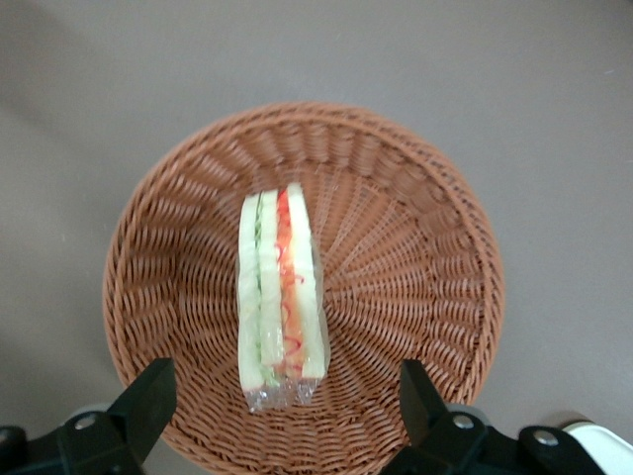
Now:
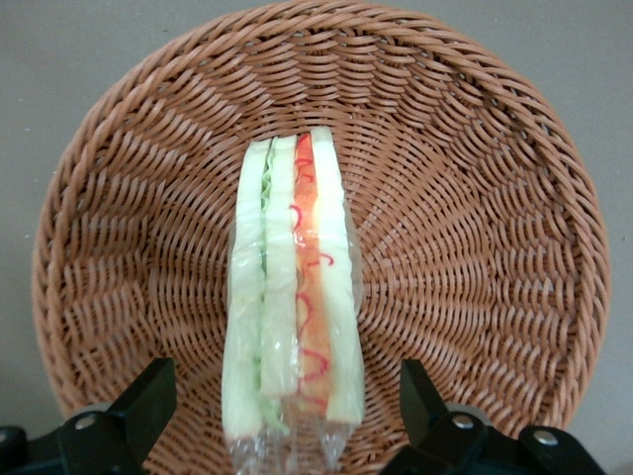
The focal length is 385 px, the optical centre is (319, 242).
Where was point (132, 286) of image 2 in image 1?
[167, 305]
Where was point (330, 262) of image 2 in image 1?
[301, 281]
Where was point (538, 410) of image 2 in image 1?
[464, 372]
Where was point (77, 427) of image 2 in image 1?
on the gripper
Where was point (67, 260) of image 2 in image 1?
[125, 291]
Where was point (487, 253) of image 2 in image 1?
[425, 262]
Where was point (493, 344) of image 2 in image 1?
[435, 329]
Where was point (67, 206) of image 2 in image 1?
[124, 255]
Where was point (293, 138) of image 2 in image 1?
[275, 192]
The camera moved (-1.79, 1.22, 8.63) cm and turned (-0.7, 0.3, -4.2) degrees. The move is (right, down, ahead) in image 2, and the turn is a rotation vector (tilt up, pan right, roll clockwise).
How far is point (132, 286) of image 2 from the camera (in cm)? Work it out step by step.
In image 1: (167, 305)
Lens distortion: small
Corrected for the turn = (167, 305) rotated by (0.7, -0.3, 4.2) degrees = (161, 289)
Disparity in x = 161 - 132 = 29 px
Pixels from centre = 161 - 319 = -158 px
Depth = (focal length * move right - pixels from centre * move ahead) / disparity = (385 * (-1.79) - (-158) * 8.63) / 29 = (-689.15 - (-1363.54)) / 29 = 674.39 / 29 = 23.3 cm
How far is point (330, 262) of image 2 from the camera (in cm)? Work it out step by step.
In image 1: (301, 281)
Lens distortion: small
Corrected for the turn = (301, 281) rotated by (0.7, -0.3, 4.2) degrees = (296, 275)
Disparity in x = 296 - 330 = -34 px
Pixels from centre = 296 - 319 = -23 px
Depth = (focal length * move right - pixels from centre * move ahead) / disparity = (385 * (-1.79) - (-23) * 8.63) / (-34) = (-689.15 - (-198.49)) / (-34) = -490.66 / (-34) = 14.4 cm
